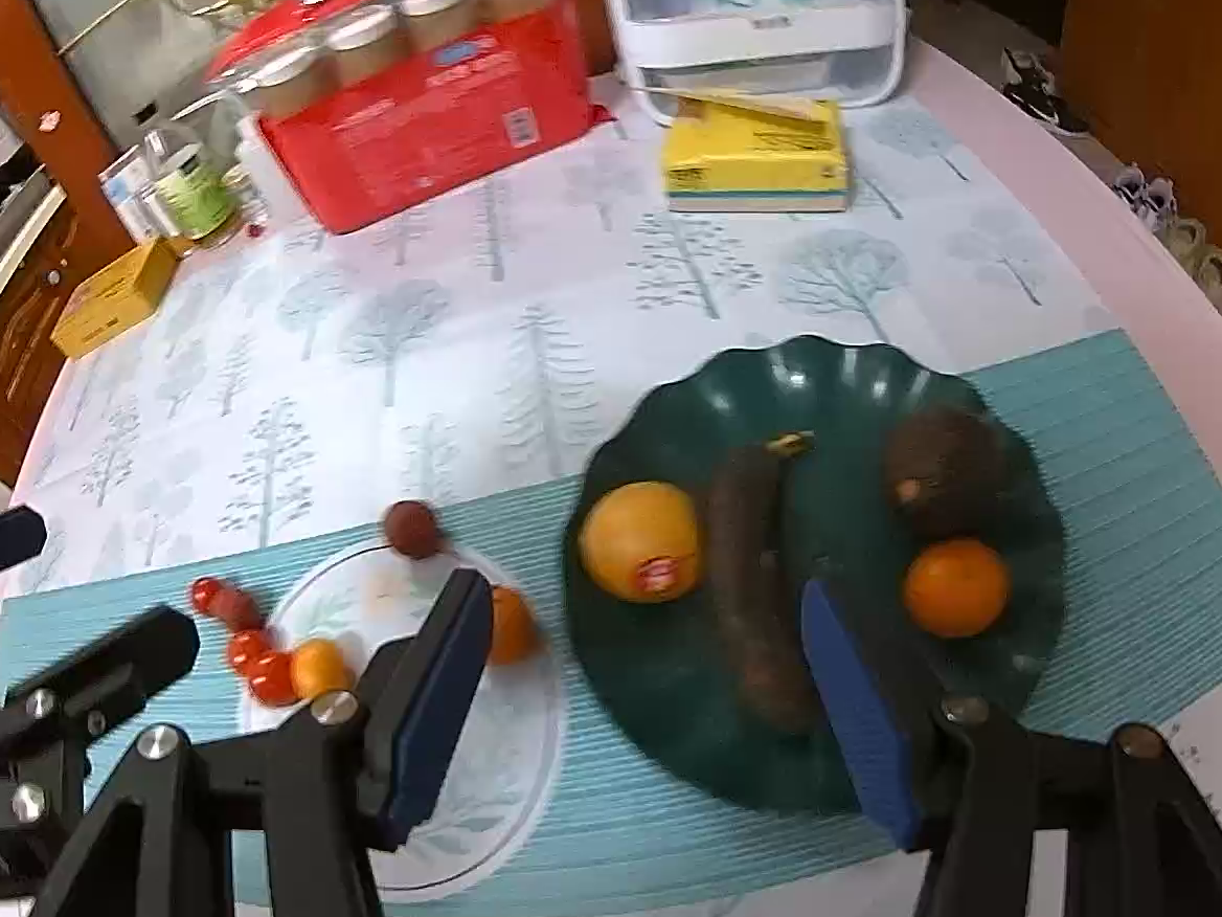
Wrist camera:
Question: Is the yellow fruit at pixel (x=641, y=532) small enough across to fit a 3 centimetres opening? True or false?
Answer: false

